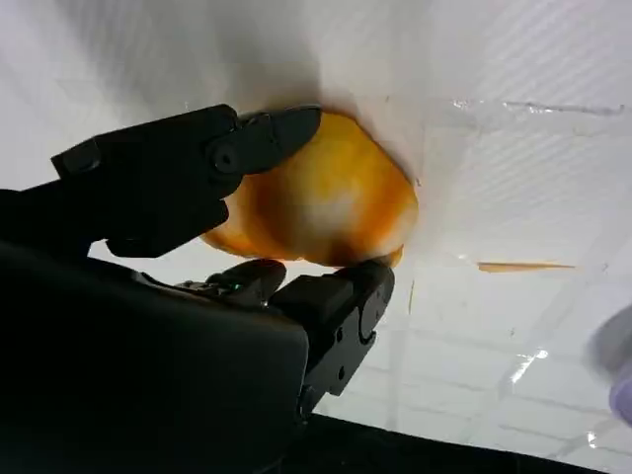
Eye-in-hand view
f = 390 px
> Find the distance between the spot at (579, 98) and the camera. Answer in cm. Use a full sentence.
Relative to the camera, the spot at (579, 98) sits at a depth of 12.5 centimeters.
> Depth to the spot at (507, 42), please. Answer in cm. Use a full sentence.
The spot at (507, 42) sits 11.8 centimeters from the camera.
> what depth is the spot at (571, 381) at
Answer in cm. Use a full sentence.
The distance between the camera and the spot at (571, 381) comes out to 26.6 centimeters.
